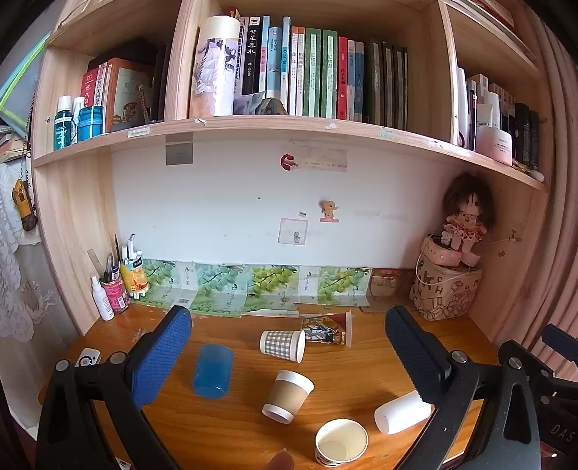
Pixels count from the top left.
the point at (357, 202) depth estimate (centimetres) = 58.5
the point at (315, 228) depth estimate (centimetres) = 60.9
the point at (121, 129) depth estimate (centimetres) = 40.2
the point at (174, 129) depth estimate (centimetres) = 24.4
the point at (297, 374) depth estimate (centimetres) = 34.1
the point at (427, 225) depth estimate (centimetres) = 60.8
